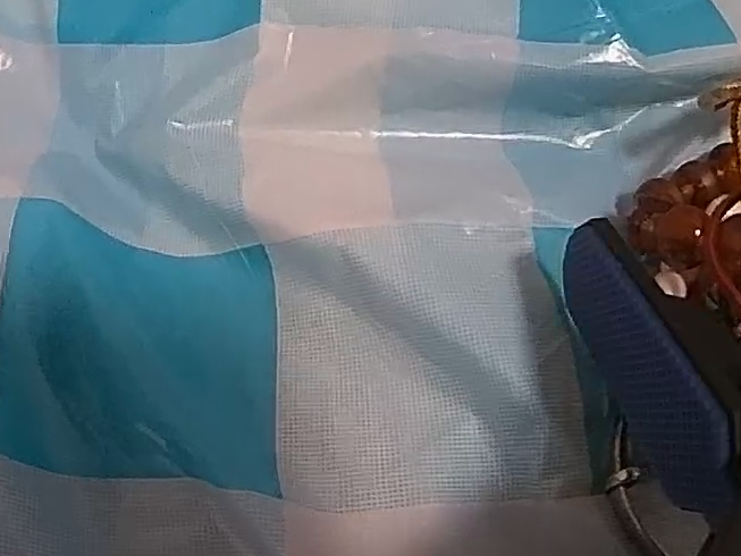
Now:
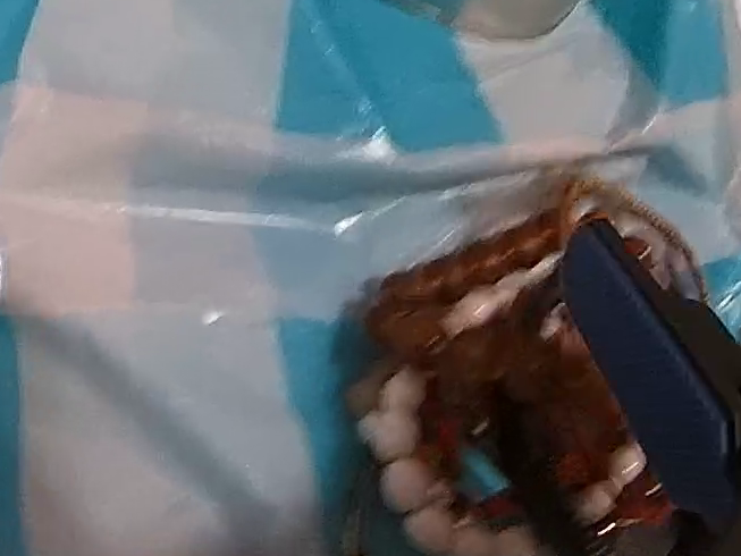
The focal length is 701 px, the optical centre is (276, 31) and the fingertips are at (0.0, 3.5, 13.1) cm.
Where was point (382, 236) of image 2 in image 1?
[631, 143]
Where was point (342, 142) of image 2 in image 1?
[583, 48]
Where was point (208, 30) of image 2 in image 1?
out of view
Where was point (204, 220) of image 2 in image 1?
[455, 138]
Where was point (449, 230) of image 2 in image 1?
[693, 136]
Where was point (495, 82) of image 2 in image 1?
out of view
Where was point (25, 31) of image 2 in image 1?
out of view
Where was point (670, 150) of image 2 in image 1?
out of view
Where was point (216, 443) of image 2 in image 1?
[480, 354]
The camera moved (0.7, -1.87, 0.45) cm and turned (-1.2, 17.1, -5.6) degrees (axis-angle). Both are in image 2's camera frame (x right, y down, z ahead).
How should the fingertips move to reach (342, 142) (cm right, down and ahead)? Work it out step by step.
In image 1: (583, 48)
Lens distortion: noticeable, but triangulation still works here
With the camera's turn undone = (583, 48) rotated by (1.2, -17.1, 5.6) degrees = (355, 50)
Parallax in y = 50 - 142 = -92 px
Pixels from centre = 50 - 31 = 19 px
Depth = (focal length × move down - pixels from centre × move ahead) / parallax = (701 × (-1.87) - 19 × 0.45) / (-92) = (-1310.87 - 8.55) / (-92) = -1319.42 / (-92) = 14.3 cm
Right of the camera = (x - centre x) × depth / focal length = (342 - 276) × 14.3 / 701 = 1.3 cm
Down from the camera = (y - centre y) × depth / focal length = (142 - 31) × 14.3 / 701 = 2.3 cm
Offset = (right, down, depth) - fingertips = (1.3, 2.3, 14.3) - (0.0, 3.5, 13.1) = (1.3, -1.2, 1.2) cm
Between the fingers? no
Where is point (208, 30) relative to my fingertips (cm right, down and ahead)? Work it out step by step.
In image 1: out of view, so can't triangulate
Depth by eye ≈ 15.4 cm
Right of the camera = (x - centre x) × depth / focal length = (208 - 276) × 15.4 / 701 = -1.5 cm
Down from the camera = (y - centre y) × depth / focal length = (30 - 31) × 15.4 / 701 = 0.0 cm
Offset = (right, down, depth) - fingertips = (-1.5, 0.0, 15.4) - (0.0, 3.5, 13.1) = (-1.5, -3.5, 2.3) cm
Between the fingers? no
